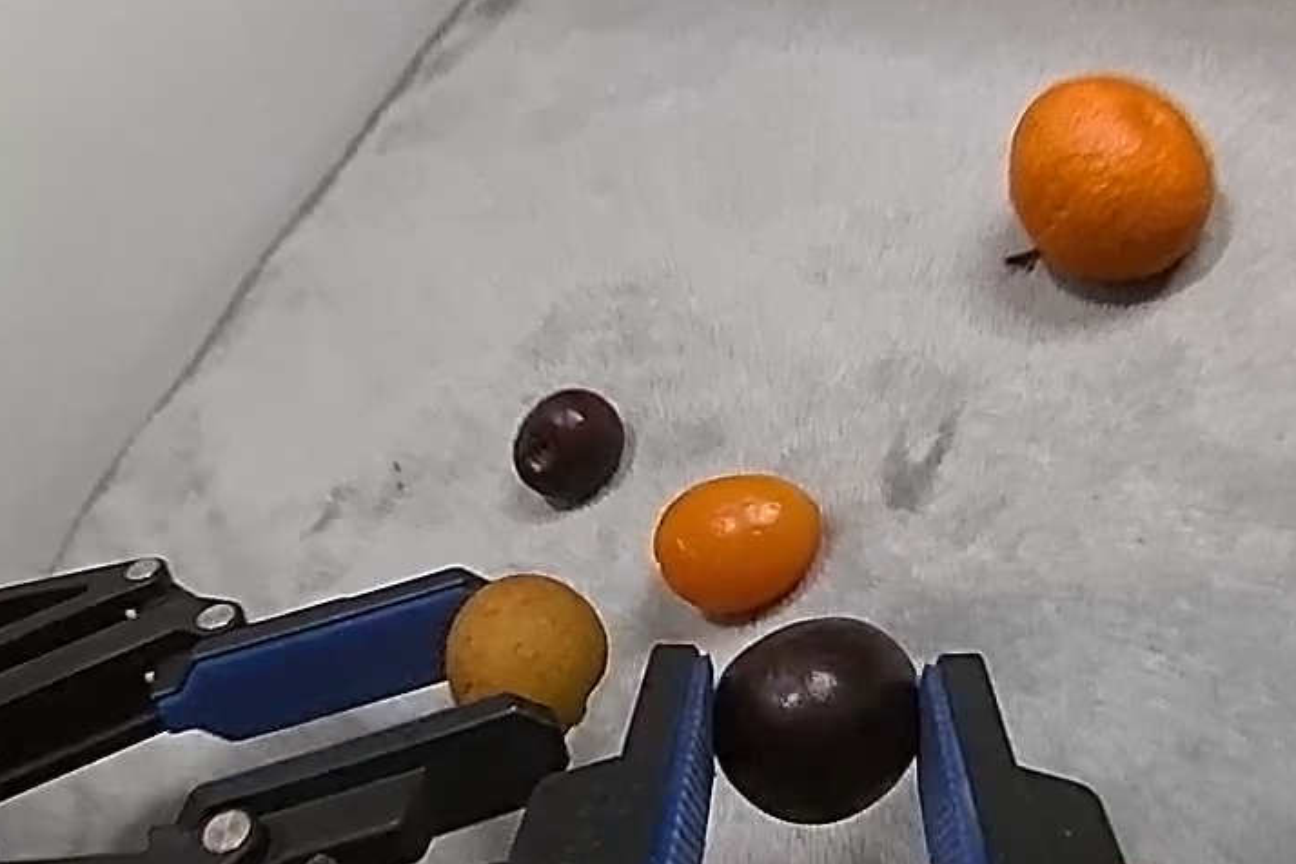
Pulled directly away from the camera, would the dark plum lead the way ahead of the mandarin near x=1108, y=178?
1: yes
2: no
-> 2: no
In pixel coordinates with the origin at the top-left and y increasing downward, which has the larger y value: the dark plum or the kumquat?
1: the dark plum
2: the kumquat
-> 1: the dark plum
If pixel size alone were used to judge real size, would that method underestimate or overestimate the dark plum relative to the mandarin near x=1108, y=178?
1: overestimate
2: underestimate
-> 1: overestimate
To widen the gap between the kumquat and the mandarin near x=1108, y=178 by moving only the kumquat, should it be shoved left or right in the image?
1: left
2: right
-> 1: left
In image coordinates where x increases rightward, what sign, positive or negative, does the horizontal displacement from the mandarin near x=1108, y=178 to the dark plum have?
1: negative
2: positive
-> 1: negative
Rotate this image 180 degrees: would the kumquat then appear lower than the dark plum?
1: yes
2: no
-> 1: yes
